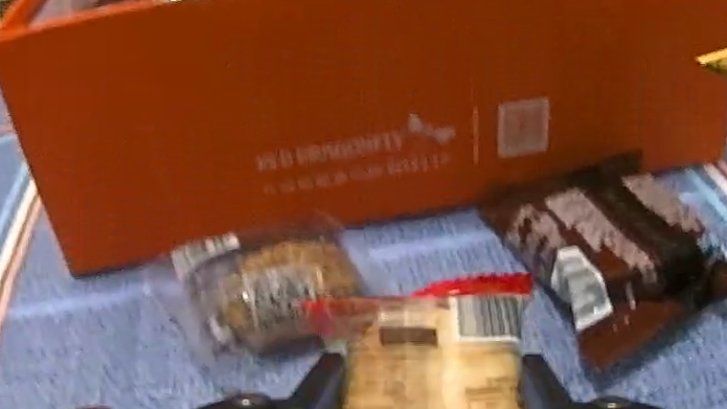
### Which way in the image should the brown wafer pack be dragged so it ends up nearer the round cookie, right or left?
left

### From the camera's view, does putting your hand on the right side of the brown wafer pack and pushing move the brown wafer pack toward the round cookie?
yes

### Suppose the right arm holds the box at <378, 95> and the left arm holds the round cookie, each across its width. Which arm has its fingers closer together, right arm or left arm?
left arm

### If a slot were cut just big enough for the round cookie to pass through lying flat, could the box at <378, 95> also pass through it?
no

